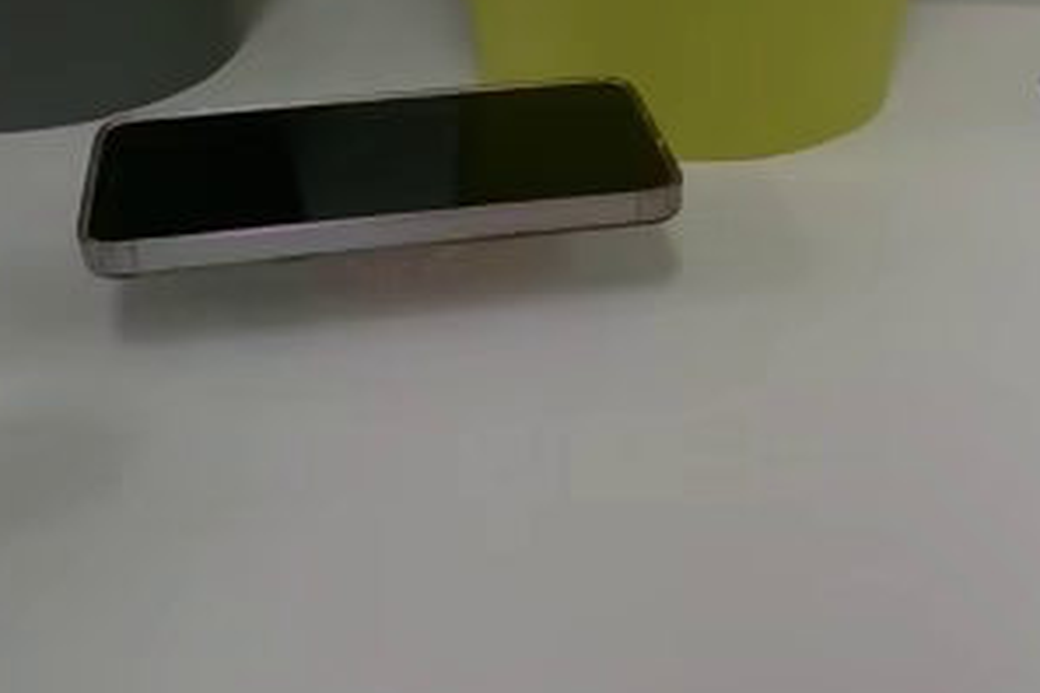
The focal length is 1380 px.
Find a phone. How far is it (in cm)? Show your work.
Location: (600, 148)
Endpoints: (84, 201), (663, 145)
Size in pixels = √((663 - 84)² + (201 - 145)²) = 582 px
Physical size ≈ 16.0 cm
Distance from the camera = focal length × physical size / size in pixels = 1380 × 16.0 / 582 = 37.9 cm
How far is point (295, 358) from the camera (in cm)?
37.6
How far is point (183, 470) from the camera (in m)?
0.336
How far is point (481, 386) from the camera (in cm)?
36.6
